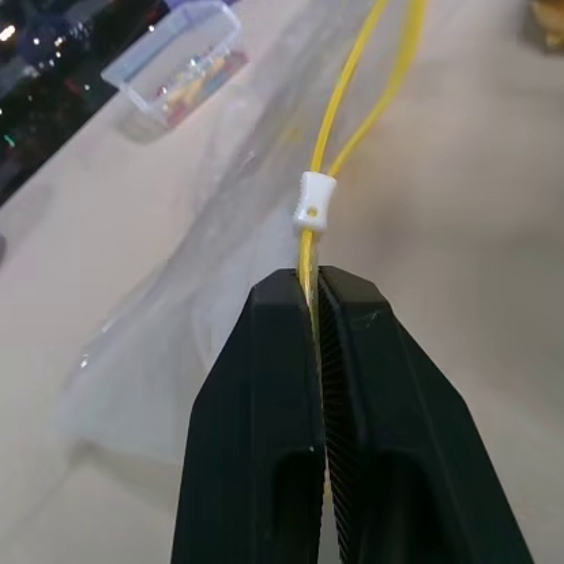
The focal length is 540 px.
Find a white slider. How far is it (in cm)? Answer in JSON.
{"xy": [315, 199], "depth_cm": 9.8}
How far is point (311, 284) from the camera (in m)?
0.093
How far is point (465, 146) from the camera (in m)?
0.202
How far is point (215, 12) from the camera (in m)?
0.470
